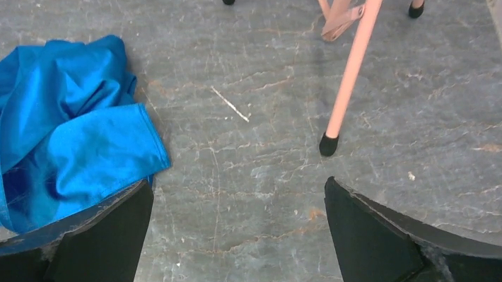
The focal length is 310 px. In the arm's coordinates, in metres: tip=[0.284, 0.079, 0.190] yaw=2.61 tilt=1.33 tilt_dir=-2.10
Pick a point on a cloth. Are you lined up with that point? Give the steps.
Cloth: at (54, 141)
Where the gripper would land, going straight down: (235, 244)
Offset right in the image ≈ -0.187 m
Offset up in the image ≈ 0.094 m
Image right, in the arm's axes = (cos(yaw), sin(yaw)) = (cos(2.61), sin(2.61)) = (-0.862, 0.507)
Image up, in the arm's axes = (-sin(yaw), cos(yaw)) = (-0.507, -0.862)
Move = offset right · image right + offset up · image up = -0.187 · (-0.862, 0.507) + 0.094 · (-0.507, -0.862) = (0.114, -0.176) m
Goal = tip + move = (0.284, 0.079) + (0.114, -0.176) = (0.398, -0.097) m
Distance to move = √(0.114² + (-0.176)²) = 0.210 m
Lined up (within 0.02 m)? 0.210 ≥ 0.02, so no
